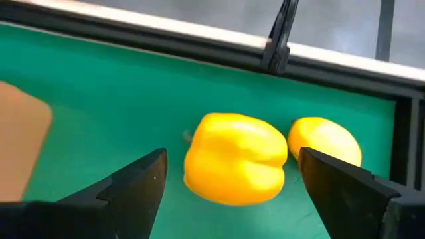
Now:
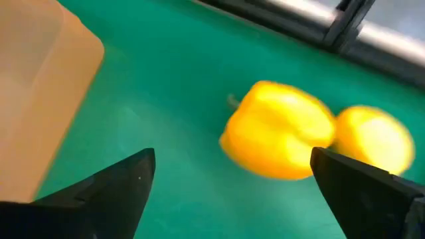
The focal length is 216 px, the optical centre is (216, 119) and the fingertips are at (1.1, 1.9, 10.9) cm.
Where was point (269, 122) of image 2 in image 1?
[224, 151]
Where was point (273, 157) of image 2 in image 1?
[236, 184]
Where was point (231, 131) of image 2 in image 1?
[190, 166]
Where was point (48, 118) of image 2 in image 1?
out of view
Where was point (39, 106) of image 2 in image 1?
out of view
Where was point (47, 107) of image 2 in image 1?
out of view
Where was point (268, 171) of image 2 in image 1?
[236, 200]
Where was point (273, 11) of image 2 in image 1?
[207, 47]
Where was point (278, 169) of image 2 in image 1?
[244, 195]
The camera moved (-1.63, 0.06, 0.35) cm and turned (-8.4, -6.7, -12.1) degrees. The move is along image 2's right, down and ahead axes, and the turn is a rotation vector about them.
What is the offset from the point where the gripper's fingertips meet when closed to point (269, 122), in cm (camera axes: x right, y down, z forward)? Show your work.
Match in image 1: (224, 151)
Lens distortion: small
Without the rotation = (224, 151) rotated by (8.4, 6.7, 12.1) degrees = (246, 123)
Shift in x = 246 - 269 = -23 px
Pixels from centre = 246 - 216 = 30 px
Depth = (focal length * move right - pixels from centre * move ahead) / shift = (216 * (-1.63) - 30 * 0.35) / (-23) = (-352.08 - 10.5) / (-23) = -362.58 / (-23) = 15.8 cm
Right of the camera = (x - centre x) * depth / focal length = (269 - 216) * 15.8 / 216 = 3.9 cm
Down from the camera = (y - centre y) * depth / focal length = (122 - 119) * 15.8 / 216 = 0.2 cm
From the fingertips = (right, down, depth) - fingertips = (3.9, 0.2, 15.8) - (1.1, 1.9, 10.9) = (2.8, -1.7, 4.9) cm
Would closing now pinch that exact spot? no
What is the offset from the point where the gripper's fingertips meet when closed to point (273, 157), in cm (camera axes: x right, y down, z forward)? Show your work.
Match in image 1: (236, 184)
Lens distortion: small
Without the rotation = (236, 184) rotated by (8.4, 6.7, 12.1) degrees = (250, 157)
Shift in x = 250 - 273 = -23 px
Pixels from centre = 250 - 216 = 34 px
Depth = (focal length * move right - pixels from centre * move ahead) / shift = (216 * (-1.63) - 34 * 0.35) / (-23) = (-352.08 - 11.9) / (-23) = -363.98 / (-23) = 15.8 cm
Right of the camera = (x - centre x) * depth / focal length = (273 - 216) * 15.8 / 216 = 4.2 cm
Down from the camera = (y - centre y) * depth / focal length = (157 - 119) * 15.8 / 216 = 2.8 cm
From the fingertips = (right, down, depth) - fingertips = (4.2, 2.8, 15.8) - (1.1, 1.9, 10.9) = (3.1, 0.9, 4.9) cm
Would closing now pinch that exact spot? no
